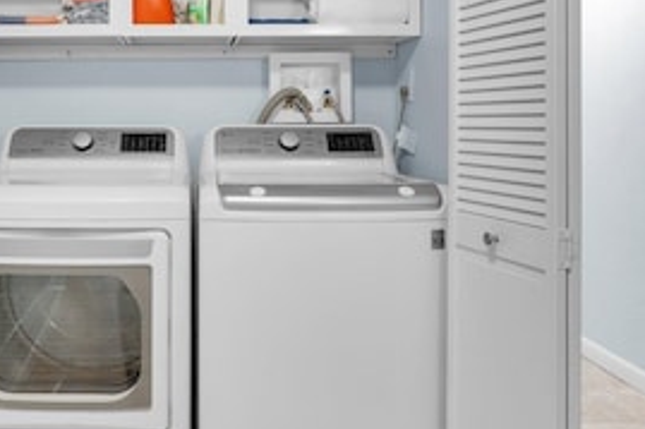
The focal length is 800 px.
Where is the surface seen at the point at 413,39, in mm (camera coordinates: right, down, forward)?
(305, -603, 2769)

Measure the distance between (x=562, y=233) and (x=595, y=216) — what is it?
270 centimetres

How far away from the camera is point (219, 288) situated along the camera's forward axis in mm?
2187

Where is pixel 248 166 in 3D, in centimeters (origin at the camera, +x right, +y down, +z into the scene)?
(-24, -15, 250)

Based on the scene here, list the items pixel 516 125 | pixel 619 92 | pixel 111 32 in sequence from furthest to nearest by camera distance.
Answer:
pixel 619 92
pixel 111 32
pixel 516 125

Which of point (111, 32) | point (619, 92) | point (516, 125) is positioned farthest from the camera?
point (619, 92)

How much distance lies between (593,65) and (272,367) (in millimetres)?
2841

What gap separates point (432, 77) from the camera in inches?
101

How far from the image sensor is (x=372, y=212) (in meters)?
2.22

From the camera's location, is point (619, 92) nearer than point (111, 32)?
No

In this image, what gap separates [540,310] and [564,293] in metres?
0.08

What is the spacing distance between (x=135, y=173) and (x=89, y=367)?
61 centimetres

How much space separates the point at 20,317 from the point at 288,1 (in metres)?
1.44

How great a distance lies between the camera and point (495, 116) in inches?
79.3

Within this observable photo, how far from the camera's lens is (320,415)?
225cm

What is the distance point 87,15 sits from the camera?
2.51m

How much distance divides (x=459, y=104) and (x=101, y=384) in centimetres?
123

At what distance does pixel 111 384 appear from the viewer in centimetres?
222

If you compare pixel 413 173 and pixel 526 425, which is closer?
pixel 526 425

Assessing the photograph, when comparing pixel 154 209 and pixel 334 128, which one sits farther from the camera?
pixel 334 128

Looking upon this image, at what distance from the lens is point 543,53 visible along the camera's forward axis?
1.82m

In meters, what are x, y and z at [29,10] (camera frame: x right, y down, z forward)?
(-1.05, -0.73, 2.68)

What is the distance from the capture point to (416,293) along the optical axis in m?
2.26
